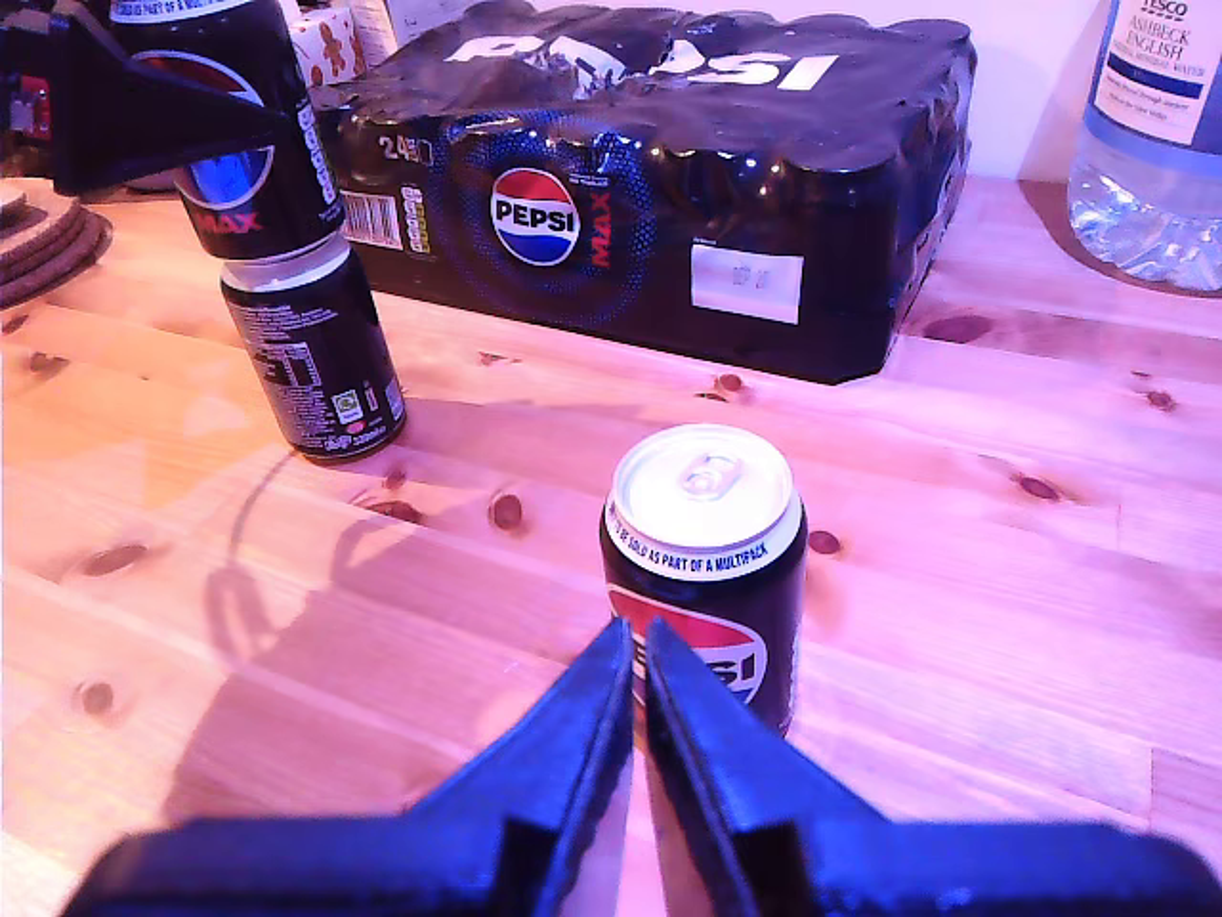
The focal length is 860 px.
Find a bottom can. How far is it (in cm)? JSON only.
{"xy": [701, 533], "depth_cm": 24.5}
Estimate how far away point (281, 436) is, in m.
0.48
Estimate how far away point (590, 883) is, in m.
0.09
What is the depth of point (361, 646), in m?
0.37
